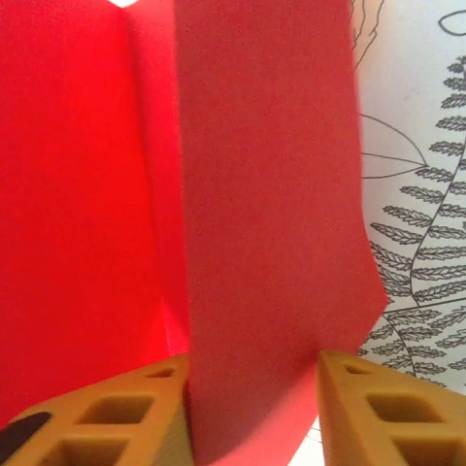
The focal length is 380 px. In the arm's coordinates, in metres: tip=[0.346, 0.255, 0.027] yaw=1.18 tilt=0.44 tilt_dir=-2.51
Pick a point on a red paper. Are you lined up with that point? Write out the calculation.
Red paper: pixel (282, 281)
Where the gripper would land: (259, 371)
Gap right in the image: about 0.008 m
Gap up in the image: about 0.027 m
Image right, in the arm's axes = (cos(yaw), sin(yaw)) = (cos(1.18), sin(1.18)) = (0.381, 0.925)
Image up, in the arm's axes = (-sin(yaw), cos(yaw)) = (-0.925, 0.381)
Move = gap right * image right + gap up * image up = 0.008 * (0.381, 0.925) + 0.027 * (-0.925, 0.381) = (-0.022, 0.018) m
Target = tip + move = (0.346, 0.255) + (-0.022, 0.018) = (0.324, 0.273) m
Distance to move = sqrt((-0.022)^2 + 0.018^2) = 0.028 m
Lined up (within 0.02 m)? 0.028 >= 0.02, so no
